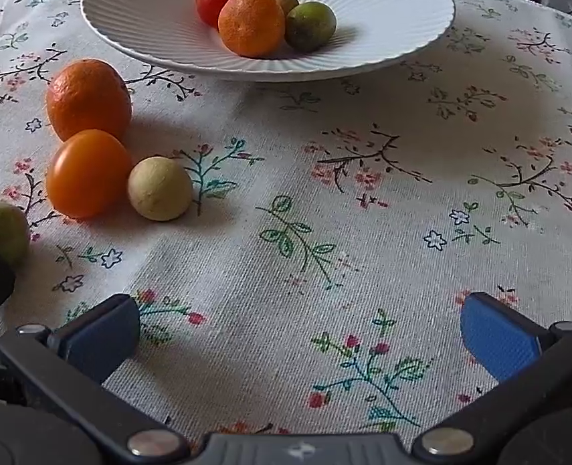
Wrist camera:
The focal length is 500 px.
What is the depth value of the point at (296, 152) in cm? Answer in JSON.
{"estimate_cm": 21.7}
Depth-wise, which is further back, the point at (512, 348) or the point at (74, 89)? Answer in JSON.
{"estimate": "point at (74, 89)"}
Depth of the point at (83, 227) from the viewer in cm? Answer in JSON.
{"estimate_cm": 18.8}
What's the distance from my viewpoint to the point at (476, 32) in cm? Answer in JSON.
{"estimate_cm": 32.2}
